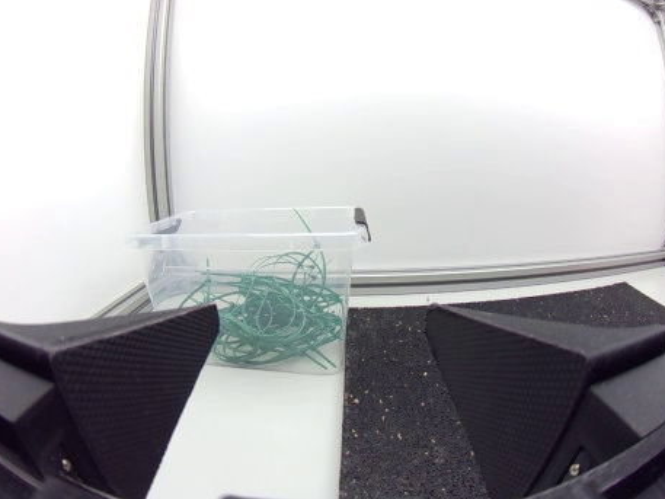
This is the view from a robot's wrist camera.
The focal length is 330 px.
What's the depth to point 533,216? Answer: 23.7 in.
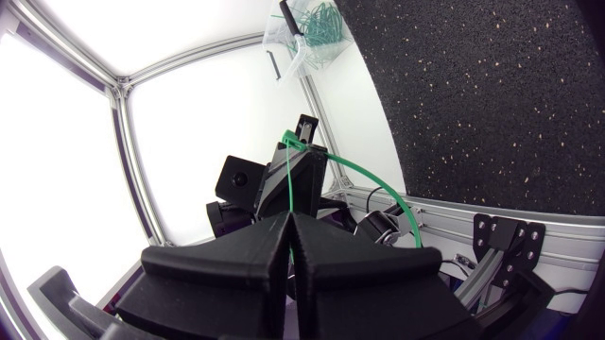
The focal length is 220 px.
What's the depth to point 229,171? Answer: 8.5 in.
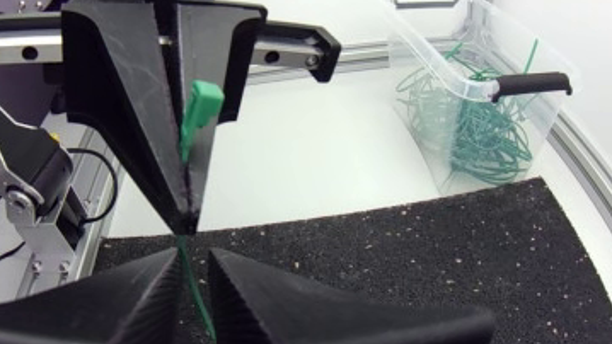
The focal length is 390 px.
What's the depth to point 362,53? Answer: 28.0 in.
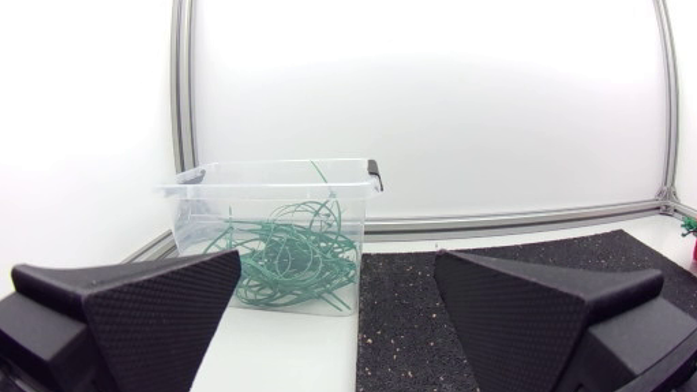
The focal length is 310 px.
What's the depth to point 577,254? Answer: 17.2 in.
